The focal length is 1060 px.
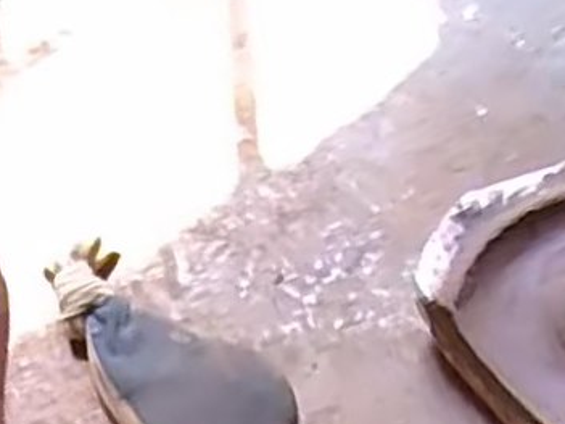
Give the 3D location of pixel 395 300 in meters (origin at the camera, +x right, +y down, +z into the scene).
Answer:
(0.085, 0.067, 0.794)

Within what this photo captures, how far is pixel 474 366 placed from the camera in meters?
0.72

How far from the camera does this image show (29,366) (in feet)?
2.58

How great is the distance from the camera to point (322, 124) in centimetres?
86.4

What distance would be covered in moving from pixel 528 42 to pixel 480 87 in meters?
0.06

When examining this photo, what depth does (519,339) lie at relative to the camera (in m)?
0.72

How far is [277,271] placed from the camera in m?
0.81

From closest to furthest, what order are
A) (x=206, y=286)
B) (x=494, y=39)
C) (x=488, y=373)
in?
(x=488, y=373), (x=206, y=286), (x=494, y=39)

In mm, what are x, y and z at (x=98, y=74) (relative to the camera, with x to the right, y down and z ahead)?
(-153, -115, 902)

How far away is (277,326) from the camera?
2.597 ft

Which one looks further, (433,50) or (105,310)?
(433,50)

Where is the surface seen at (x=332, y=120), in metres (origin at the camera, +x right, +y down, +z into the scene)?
(0.041, -0.075, 0.865)

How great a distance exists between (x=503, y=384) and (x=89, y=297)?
30.0 cm

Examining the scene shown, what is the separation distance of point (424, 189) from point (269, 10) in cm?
21.6

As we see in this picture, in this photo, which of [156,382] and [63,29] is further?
[63,29]

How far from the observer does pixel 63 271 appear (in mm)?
778

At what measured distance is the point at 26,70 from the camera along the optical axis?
2.957 ft

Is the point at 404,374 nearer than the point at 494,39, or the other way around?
the point at 404,374

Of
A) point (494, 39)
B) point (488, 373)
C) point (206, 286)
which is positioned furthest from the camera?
point (494, 39)

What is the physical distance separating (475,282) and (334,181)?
15.9cm

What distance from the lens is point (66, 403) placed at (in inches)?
30.62

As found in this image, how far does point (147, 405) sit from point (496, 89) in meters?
0.38

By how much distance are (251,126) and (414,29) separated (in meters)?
0.16
